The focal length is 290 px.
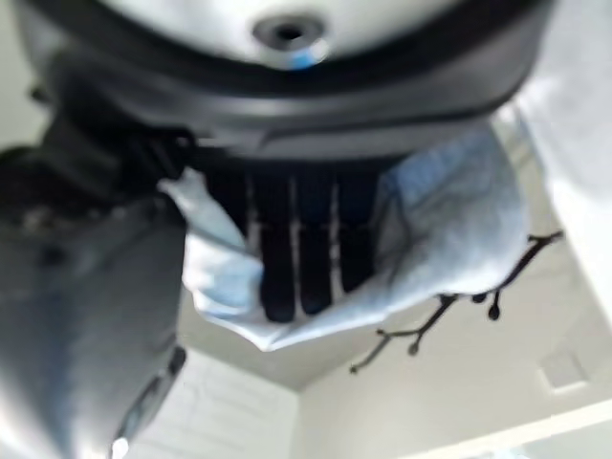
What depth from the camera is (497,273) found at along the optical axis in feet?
0.30

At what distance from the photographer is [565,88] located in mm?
74

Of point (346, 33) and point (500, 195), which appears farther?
point (500, 195)

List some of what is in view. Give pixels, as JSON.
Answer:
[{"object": "fabric", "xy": [450, 230]}]

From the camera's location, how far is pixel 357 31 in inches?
1.95

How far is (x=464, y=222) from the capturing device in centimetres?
9.1

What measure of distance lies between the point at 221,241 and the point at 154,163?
0.118ft

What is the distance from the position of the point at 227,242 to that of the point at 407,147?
0.202 feet

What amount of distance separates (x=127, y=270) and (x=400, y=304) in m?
0.08

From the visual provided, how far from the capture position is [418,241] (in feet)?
0.31

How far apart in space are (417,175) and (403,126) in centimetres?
3.7

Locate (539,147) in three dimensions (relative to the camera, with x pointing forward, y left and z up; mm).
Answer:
(124, -101, 39)

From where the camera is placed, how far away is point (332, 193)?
10.1 cm

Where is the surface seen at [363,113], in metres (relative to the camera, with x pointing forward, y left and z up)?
(0.058, -0.012, 0.025)

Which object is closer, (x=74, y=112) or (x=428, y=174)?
(x=74, y=112)

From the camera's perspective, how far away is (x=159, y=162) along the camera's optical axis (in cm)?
6.4

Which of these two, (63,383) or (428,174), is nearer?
(63,383)

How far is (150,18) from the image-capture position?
46 mm
